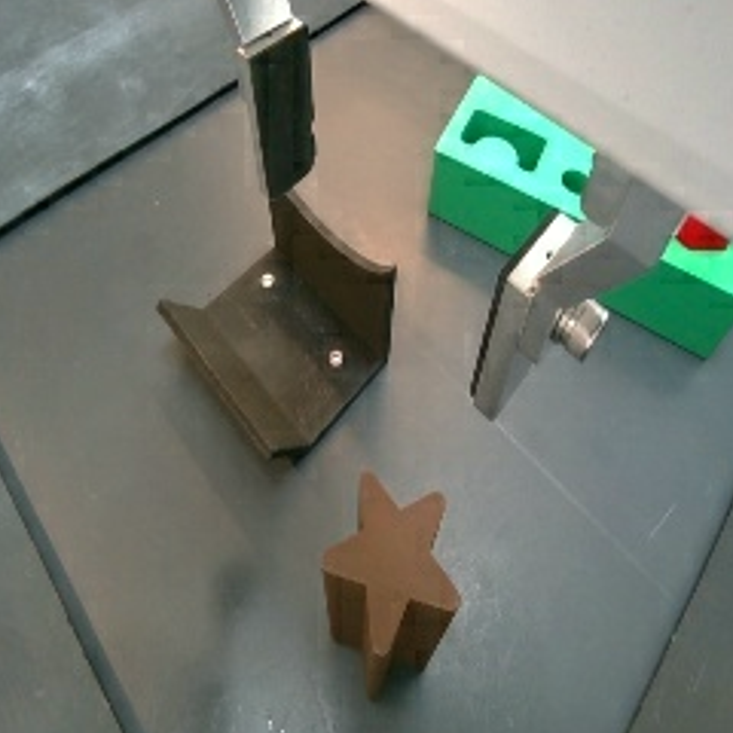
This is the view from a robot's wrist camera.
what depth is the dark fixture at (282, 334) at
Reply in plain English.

In camera coordinates, the dark fixture at (282, 334) has a depth of 0.345 meters.

